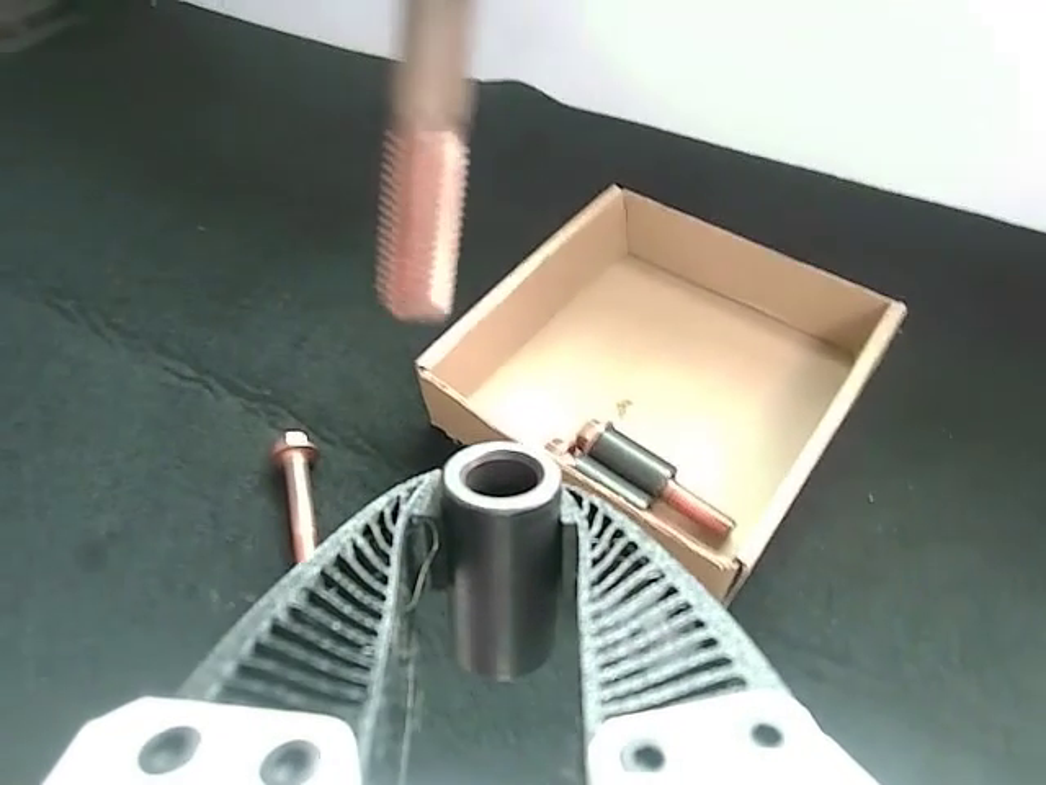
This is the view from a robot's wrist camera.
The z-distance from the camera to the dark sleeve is 11.8 centimetres.
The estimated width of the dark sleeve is 1.8 centimetres.
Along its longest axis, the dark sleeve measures 4.2 centimetres.
